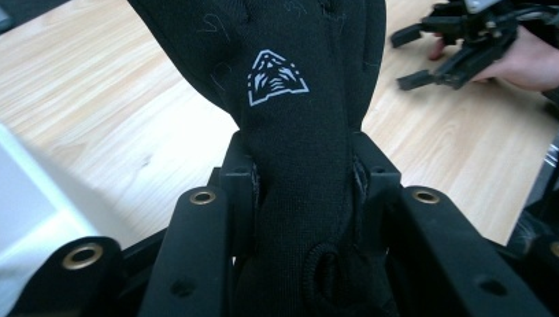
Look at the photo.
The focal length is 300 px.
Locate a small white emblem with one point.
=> 276,77
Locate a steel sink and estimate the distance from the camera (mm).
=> I can't spot any steel sink.
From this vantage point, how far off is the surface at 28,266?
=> 256 millimeters
